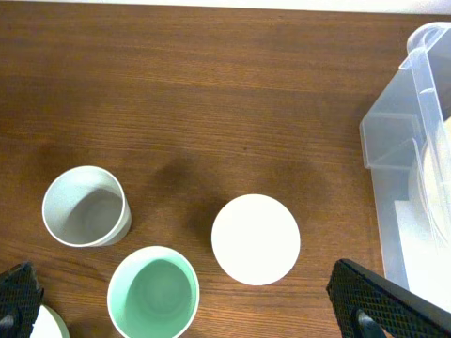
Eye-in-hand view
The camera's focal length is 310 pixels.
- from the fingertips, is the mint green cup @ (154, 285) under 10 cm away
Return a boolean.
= False
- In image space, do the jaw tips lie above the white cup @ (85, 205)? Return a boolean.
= False
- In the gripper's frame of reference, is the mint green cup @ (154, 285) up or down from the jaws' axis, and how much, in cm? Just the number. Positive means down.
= 18.7
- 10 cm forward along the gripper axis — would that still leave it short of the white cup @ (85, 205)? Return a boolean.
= True
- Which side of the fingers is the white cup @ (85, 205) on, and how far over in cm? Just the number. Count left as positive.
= 11.8
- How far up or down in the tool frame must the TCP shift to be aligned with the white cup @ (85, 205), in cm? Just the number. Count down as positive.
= 12.1
